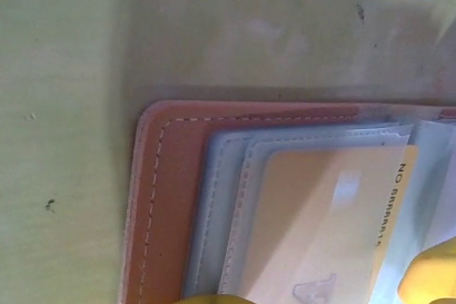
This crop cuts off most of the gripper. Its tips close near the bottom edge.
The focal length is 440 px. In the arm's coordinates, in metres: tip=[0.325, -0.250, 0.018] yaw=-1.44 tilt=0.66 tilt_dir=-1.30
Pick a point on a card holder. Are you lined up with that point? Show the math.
Card holder: pixel (170, 209)
Where the gripper would land, going straight down: (213, 290)
Error right in the picture ≈ -0.009 m
Error up in the picture ≈ 0.022 m
Picture right, in the arm's axes = (cos(yaw), sin(yaw)) = (cos(-1.44), sin(-1.44)) = (0.130, -0.991)
Picture up, in the arm's axes = (-sin(yaw), cos(yaw)) = (0.991, 0.130)
Move = error right * picture right + error up * picture up = -0.009 * (0.130, -0.991) + 0.022 * (0.991, 0.130) = (0.021, 0.012) m
Goal = tip + move = (0.325, -0.250) + (0.021, 0.012) = (0.346, -0.238) m
Distance to move = sqrt(0.021^2 + 0.012^2) = 0.024 m
Lined up (within 0.02 m)? 0.024 >= 0.02, so no
